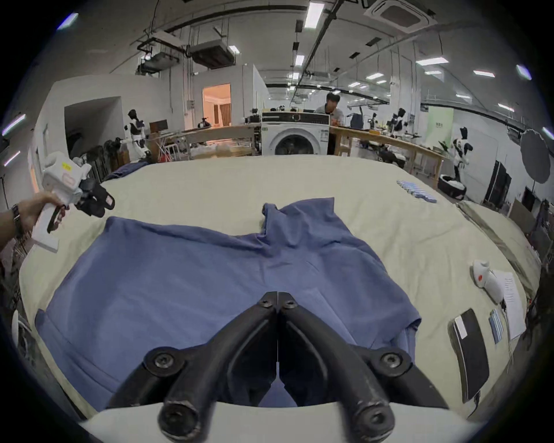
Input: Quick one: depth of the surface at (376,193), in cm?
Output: ~46.8 centimeters
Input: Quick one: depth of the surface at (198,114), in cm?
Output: ~487.5 centimeters
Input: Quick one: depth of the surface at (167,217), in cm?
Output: ~35.0 centimeters
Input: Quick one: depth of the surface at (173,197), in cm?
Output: ~44.1 centimeters
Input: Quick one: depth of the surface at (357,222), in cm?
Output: ~33.7 centimeters
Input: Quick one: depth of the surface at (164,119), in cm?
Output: ~411.1 centimeters
